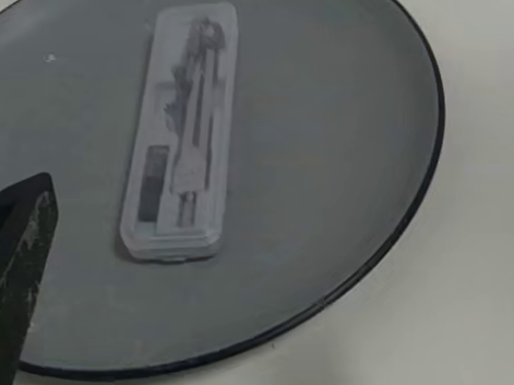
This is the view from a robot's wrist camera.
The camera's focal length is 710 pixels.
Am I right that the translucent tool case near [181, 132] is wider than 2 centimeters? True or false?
true

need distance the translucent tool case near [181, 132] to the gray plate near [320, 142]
The direct distance between the translucent tool case near [181, 132] and the gray plate near [320, 142] works out to 5.7 centimeters.

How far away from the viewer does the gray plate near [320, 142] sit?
Measured from the camera, the gray plate near [320, 142] is 27.4 centimeters away.

